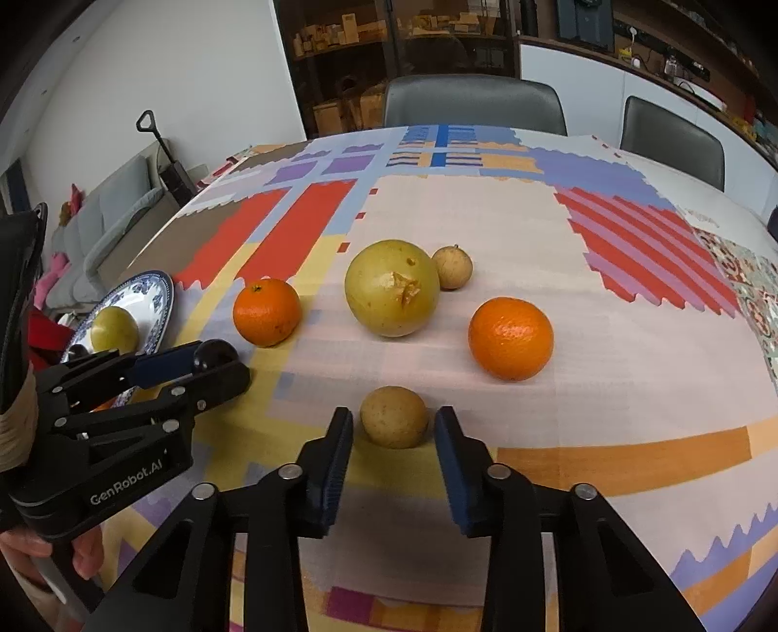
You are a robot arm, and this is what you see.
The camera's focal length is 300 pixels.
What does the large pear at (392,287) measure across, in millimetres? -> 46 mm.
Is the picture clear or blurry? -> Mostly clear
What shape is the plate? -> The plate is round.
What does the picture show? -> Black grippers reach over a table with a colorful patterned cloth, where oranges and other round fruits are laid out, with chairs and a sofa behind.
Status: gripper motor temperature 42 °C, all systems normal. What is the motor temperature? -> The motor temperature is 42 °C.
